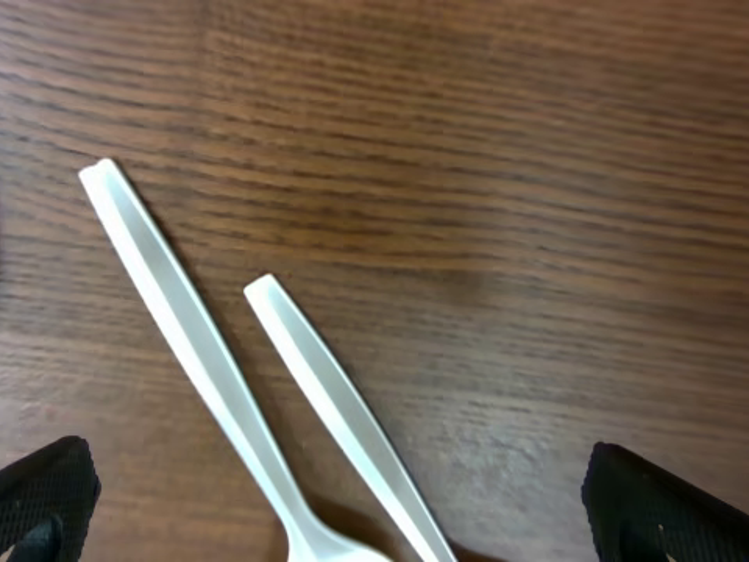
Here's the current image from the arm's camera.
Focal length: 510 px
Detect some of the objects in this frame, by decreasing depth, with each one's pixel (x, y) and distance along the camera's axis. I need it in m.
white plastic utensil: [345, 414], 0.128 m
white plastic utensil: [164, 286], 0.116 m

